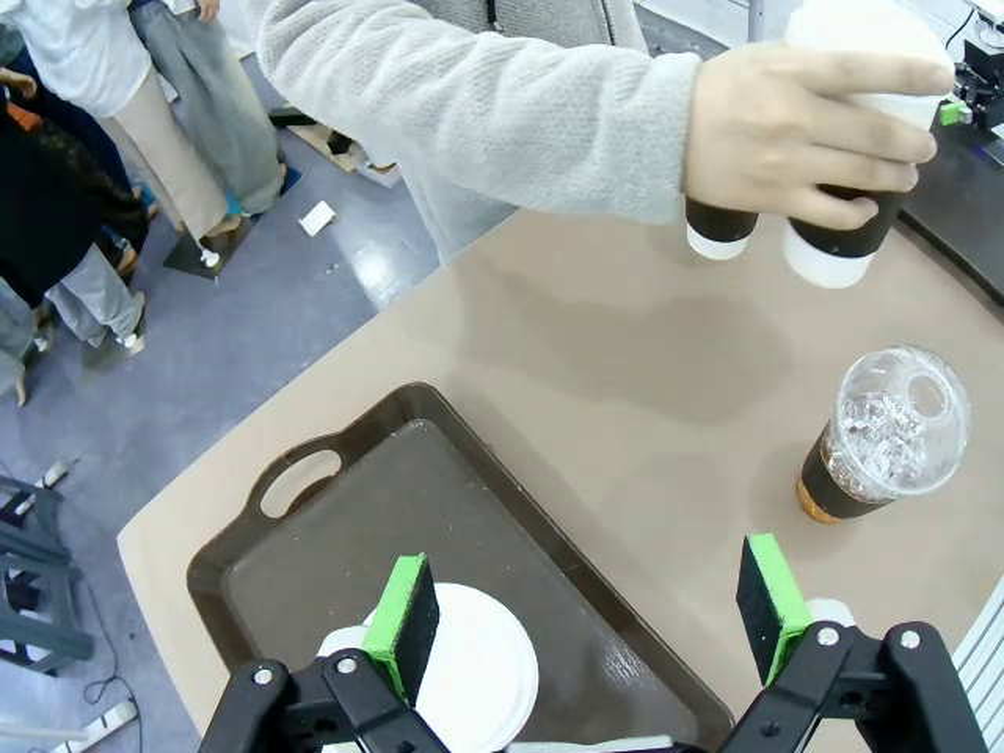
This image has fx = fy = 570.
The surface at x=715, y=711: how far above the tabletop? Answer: 1.7 cm
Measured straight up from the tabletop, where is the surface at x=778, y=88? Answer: 30.1 cm
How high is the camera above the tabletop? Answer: 43.5 cm
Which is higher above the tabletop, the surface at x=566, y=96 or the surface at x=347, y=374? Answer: the surface at x=566, y=96
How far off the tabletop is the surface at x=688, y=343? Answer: 0.0 cm
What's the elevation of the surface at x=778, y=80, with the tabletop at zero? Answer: 30.3 cm
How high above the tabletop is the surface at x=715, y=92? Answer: 28.6 cm
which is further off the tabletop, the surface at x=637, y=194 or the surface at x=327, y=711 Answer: the surface at x=327, y=711
